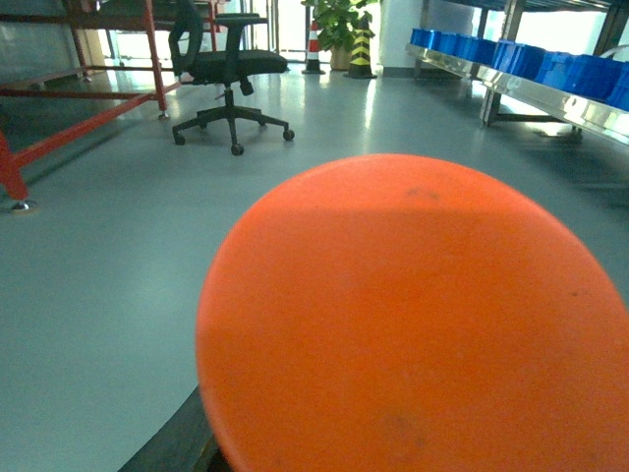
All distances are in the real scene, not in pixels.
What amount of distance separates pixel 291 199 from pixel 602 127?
5.649ft

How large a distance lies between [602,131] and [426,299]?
5.656 feet

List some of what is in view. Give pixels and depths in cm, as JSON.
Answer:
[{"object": "orange disc", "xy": [413, 325], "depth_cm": 6.6}]

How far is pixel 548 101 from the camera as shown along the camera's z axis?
172.5cm

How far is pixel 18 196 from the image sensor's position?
4.605ft

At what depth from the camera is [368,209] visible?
7.9cm

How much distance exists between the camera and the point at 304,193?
0.273 ft

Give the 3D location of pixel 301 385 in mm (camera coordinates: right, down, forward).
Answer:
(-3, 22, 61)

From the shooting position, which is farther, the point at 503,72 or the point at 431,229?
the point at 503,72

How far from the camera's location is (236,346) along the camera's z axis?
0.215 ft

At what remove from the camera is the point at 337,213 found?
7.9 cm

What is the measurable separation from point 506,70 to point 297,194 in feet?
8.042

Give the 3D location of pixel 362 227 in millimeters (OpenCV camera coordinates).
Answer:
(8, -3, 76)

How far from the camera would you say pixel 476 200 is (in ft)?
0.260

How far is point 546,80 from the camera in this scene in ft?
5.833

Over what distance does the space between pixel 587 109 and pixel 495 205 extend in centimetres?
178.9

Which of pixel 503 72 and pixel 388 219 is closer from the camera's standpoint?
pixel 388 219
